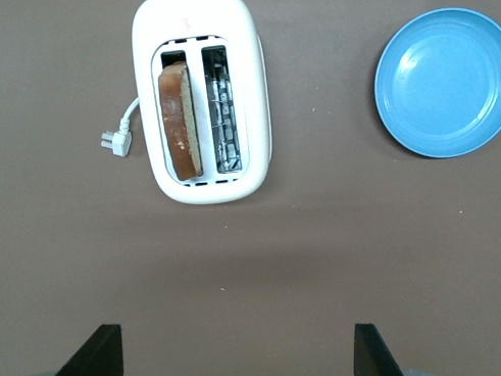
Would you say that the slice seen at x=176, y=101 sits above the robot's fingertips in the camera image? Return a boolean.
True.

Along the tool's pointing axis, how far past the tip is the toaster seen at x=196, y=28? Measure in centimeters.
Looks like 24.4 centimeters.

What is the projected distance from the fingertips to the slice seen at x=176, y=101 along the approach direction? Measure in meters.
About 0.182 meters, forward only.

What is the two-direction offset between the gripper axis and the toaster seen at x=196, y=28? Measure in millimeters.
You'd move 58 millimeters to the left and 195 millimeters up.

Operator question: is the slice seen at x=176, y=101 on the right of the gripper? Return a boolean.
False

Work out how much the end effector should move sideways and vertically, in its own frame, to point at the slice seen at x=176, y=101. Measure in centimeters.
The alignment correction needed for the slice seen at x=176, y=101 in the end effector's frame is 6.5 centimeters to the left and 11.6 centimeters up.

